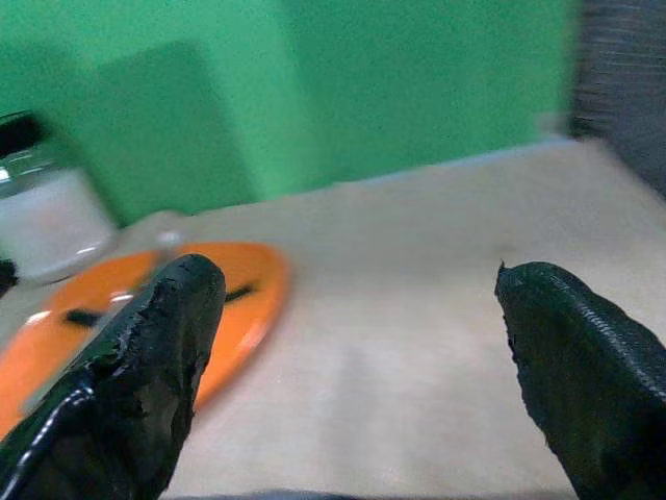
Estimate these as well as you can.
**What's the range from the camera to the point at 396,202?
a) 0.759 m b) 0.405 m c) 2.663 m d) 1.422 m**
b

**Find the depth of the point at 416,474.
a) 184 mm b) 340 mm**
a

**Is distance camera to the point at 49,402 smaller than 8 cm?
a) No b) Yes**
b

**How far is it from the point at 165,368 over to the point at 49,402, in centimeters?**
1.6 cm

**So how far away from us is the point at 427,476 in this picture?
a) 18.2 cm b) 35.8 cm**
a

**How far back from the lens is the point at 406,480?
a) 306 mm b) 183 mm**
b

